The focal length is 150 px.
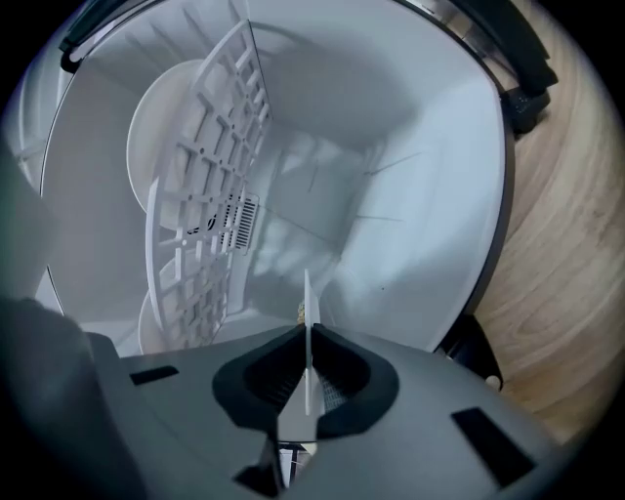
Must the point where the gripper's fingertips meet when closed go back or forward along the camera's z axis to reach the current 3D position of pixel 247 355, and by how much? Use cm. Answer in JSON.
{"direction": "back", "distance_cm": 4.8}

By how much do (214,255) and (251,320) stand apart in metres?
0.169

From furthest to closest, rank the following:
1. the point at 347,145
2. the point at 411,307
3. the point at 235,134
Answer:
the point at 347,145 → the point at 235,134 → the point at 411,307

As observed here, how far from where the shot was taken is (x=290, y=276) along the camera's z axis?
262 mm

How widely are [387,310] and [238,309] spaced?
0.892 feet

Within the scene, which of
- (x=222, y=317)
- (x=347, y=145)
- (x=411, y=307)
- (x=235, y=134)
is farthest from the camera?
(x=222, y=317)

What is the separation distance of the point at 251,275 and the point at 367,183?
244mm

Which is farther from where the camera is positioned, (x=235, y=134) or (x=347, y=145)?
(x=347, y=145)

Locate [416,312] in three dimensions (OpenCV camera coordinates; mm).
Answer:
(66, 37, 78)

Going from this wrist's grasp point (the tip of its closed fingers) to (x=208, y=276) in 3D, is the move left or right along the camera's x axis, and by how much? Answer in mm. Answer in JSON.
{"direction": "left", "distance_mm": 116}

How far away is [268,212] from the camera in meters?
0.232

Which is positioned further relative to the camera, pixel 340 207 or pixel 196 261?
pixel 340 207

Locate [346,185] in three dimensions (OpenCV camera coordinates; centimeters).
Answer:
(5.6, -11.1, 22.5)

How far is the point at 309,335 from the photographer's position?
0.099 m

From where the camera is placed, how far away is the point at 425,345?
65mm

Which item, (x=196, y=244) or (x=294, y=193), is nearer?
(x=196, y=244)

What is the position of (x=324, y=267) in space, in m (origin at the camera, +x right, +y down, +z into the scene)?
(0.022, 0.025, 0.257)

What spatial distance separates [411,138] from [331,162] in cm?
13.1

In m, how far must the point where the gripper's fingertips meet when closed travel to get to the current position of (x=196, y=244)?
0.118

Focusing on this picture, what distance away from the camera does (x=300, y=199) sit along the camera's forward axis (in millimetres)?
230

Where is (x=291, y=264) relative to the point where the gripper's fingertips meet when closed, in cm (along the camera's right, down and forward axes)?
(-2.9, -3.3, 15.0)

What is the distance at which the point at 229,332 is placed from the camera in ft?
0.740

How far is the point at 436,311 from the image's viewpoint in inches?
2.60

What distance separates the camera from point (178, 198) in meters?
0.076

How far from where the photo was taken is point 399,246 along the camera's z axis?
109 mm

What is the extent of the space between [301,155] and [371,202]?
0.135 m

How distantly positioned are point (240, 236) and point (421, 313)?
25.7 centimetres
